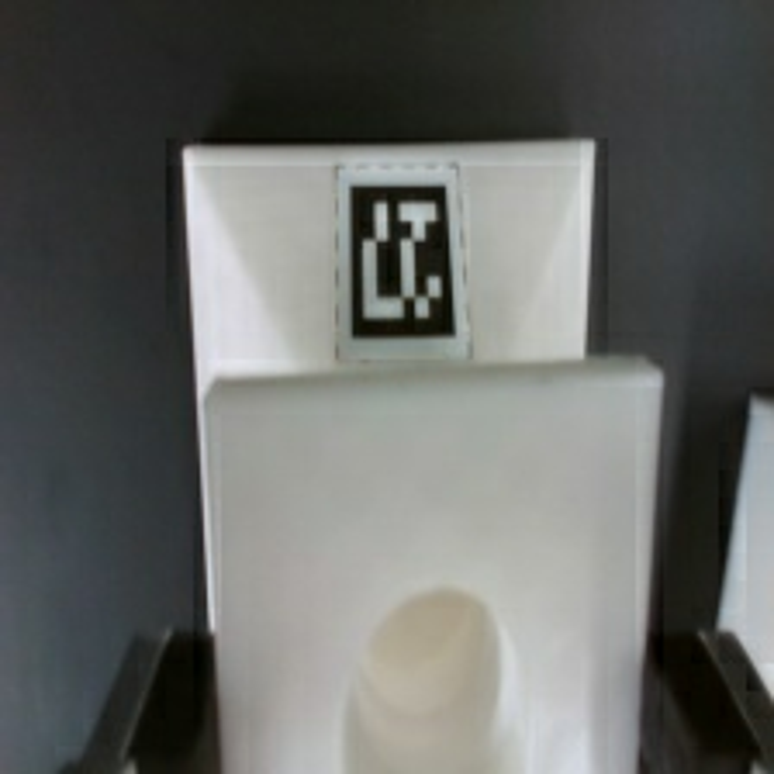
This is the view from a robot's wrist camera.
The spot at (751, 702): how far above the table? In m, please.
0.067
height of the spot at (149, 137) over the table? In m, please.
0.000
